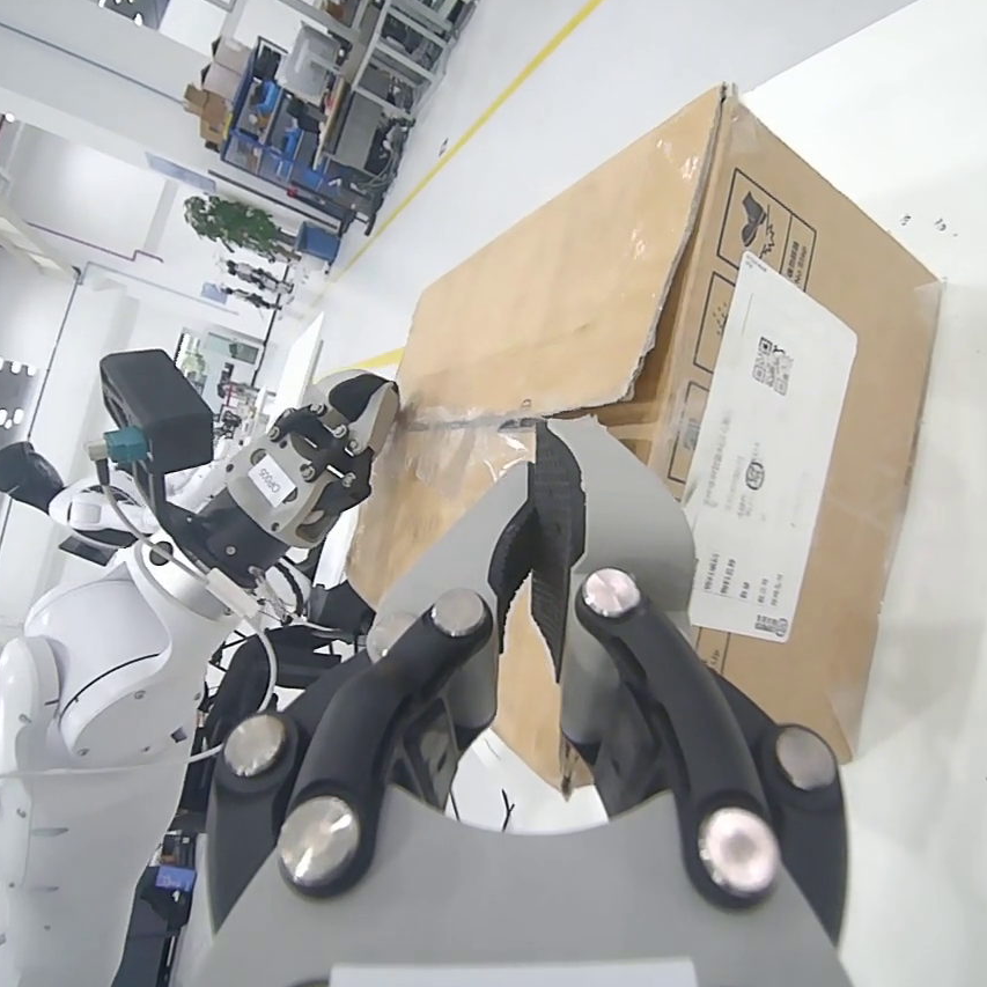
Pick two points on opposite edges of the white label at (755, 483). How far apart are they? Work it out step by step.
Physical size ≈ 12.6 cm
Opposite edges: (720, 630), (802, 291)
Apparent size = sqrt((802 - 720)^2 + (630 - 291)^2) = 349 px
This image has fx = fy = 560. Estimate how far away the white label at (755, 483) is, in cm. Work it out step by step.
Distance from the camera = focal length * physical size / apparent size = 560 * 12.6 / 349 = 20.2 cm
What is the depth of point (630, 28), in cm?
193.2
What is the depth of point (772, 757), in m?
0.07
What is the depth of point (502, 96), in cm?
293.2
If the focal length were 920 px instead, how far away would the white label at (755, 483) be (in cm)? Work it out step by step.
Distance from the camera = focal length * physical size / apparent size = 920 * 12.6 / 349 = 33.2 cm
